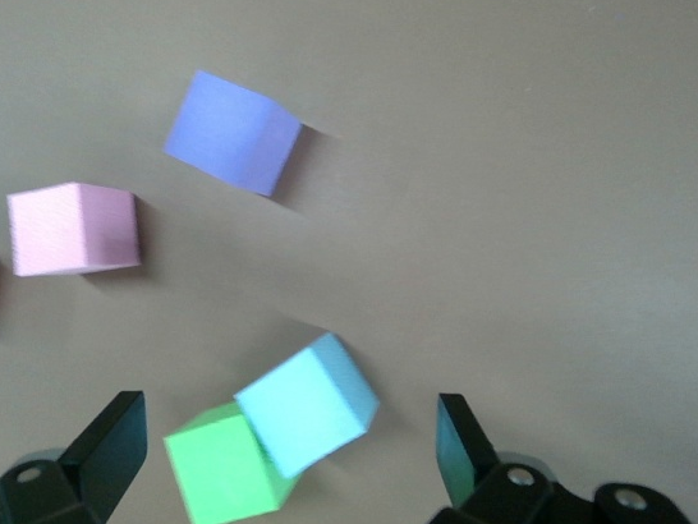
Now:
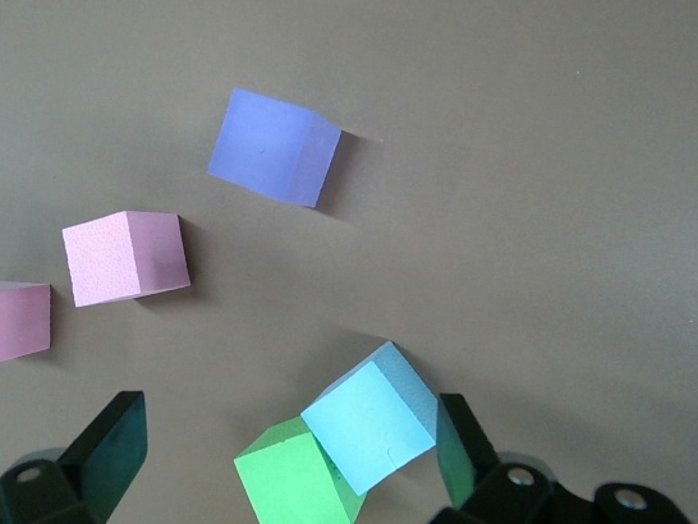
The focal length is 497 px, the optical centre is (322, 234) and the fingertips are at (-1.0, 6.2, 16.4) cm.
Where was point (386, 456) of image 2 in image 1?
[316, 442]
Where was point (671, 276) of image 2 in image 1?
[597, 287]
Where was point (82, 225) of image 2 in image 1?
[31, 193]
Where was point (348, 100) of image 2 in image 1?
[309, 94]
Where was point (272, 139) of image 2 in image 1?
[231, 125]
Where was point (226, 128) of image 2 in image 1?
[187, 109]
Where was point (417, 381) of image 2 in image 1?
[353, 372]
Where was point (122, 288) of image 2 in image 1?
[68, 260]
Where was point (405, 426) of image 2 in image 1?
[338, 414]
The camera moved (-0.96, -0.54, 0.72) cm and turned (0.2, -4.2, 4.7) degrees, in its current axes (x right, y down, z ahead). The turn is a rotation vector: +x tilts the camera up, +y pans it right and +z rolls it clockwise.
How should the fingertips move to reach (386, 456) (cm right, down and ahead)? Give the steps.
Match in image 1: (316, 442)
Lens distortion: small, but the parallax is too slight for a reliable depth
Depth by eye ≈ 29.2 cm
Right of the camera ≈ 3.8 cm
Down from the camera ≈ 13.2 cm
From the fingertips = (right, down, depth) - fingertips = (3.8, 13.2, 29.2) - (-1.0, 6.2, 16.4) = (4.8, 7.0, 12.8) cm
Between the fingers? no
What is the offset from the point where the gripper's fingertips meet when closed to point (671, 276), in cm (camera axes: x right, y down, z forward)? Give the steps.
Match in image 1: (597, 287)
Lens distortion: small, but the parallax is too slight for a reliable depth
Depth by eye ≈ 29.5 cm
Right of the camera ≈ 21.0 cm
Down from the camera ≈ 2.6 cm
From the fingertips = (right, down, depth) - fingertips = (21.0, 2.6, 29.5) - (-1.0, 6.2, 16.4) = (22.0, -3.6, 13.1) cm
Between the fingers? no
